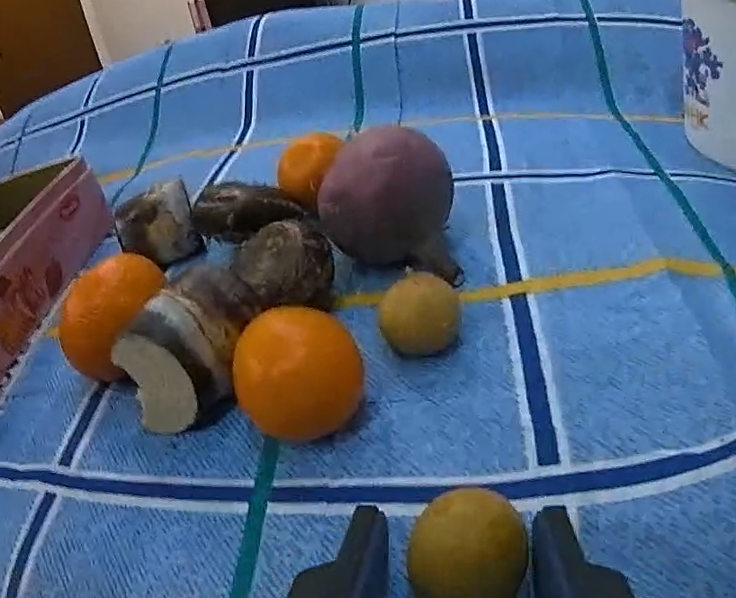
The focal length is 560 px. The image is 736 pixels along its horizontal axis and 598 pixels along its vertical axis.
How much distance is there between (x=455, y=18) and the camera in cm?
32.7

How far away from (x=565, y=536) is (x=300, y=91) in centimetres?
33.0

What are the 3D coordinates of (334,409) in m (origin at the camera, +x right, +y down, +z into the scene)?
(-0.009, 0.028, 0.142)

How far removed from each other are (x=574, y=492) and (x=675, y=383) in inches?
1.72

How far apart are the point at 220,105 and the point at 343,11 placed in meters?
0.108

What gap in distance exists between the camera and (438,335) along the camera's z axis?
16.0cm

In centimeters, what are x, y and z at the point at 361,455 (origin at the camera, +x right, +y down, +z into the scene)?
(-0.2, 4.2, 14.7)

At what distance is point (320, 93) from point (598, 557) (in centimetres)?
32.2

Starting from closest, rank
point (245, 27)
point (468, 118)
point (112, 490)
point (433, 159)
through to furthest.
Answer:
point (112, 490) → point (433, 159) → point (468, 118) → point (245, 27)

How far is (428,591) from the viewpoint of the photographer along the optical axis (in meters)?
0.100

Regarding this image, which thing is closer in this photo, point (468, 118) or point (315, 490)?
point (315, 490)

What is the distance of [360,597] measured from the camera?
8.4 cm

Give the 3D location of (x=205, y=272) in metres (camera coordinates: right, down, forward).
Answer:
(-0.052, -0.009, 0.172)

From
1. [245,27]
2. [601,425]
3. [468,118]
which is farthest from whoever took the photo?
[245,27]

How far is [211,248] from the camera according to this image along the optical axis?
251 mm

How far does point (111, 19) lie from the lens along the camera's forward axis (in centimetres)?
329.6

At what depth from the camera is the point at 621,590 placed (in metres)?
0.076

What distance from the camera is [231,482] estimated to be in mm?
148

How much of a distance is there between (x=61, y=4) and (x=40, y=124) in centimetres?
421.4

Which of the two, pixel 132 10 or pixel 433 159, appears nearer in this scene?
pixel 433 159

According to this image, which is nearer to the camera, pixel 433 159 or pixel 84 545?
pixel 84 545

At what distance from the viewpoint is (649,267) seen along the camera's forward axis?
171 mm

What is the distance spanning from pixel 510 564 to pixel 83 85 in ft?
1.619
